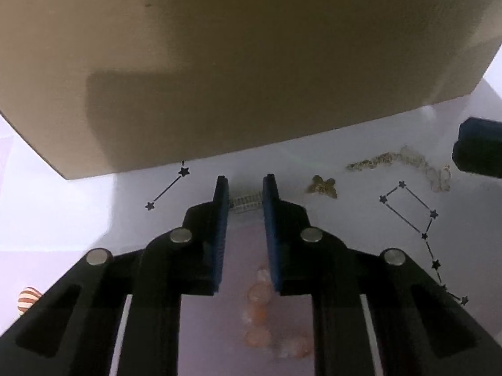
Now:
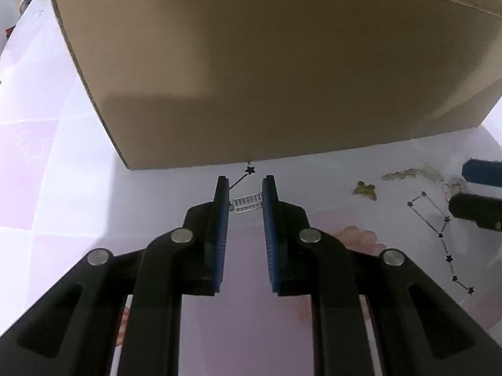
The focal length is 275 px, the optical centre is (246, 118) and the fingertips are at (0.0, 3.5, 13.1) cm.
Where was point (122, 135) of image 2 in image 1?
[48, 142]
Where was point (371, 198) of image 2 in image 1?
[331, 196]
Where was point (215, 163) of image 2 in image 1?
[157, 165]
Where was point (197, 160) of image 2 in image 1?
[137, 163]
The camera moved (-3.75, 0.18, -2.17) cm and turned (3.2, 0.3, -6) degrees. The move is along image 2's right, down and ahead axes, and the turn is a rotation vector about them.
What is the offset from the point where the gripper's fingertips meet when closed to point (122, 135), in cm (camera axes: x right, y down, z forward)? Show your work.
Same point in image 1: (48, 142)
Lens distortion: too large to triangulate
Depth by eye ≈ 12.7 cm
Right of the camera ≈ -6.2 cm
Down from the camera ≈ 0.8 cm
Offset = (right, down, depth) − fingertips = (-6.2, 0.8, 12.7) − (0.0, 3.5, 13.1) = (-6.2, -2.7, -0.4) cm
Between the fingers? no
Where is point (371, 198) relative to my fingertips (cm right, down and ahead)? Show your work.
Same point in image 1: (331, 196)
Lens distortion: too large to triangulate
Depth by eye ≈ 14.8 cm
Right of the camera ≈ 7.5 cm
Down from the camera ≈ 4.8 cm
Offset = (right, down, depth) − fingertips = (7.5, 4.8, 14.8) − (0.0, 3.5, 13.1) = (7.5, 1.3, 1.7) cm
Between the fingers? no
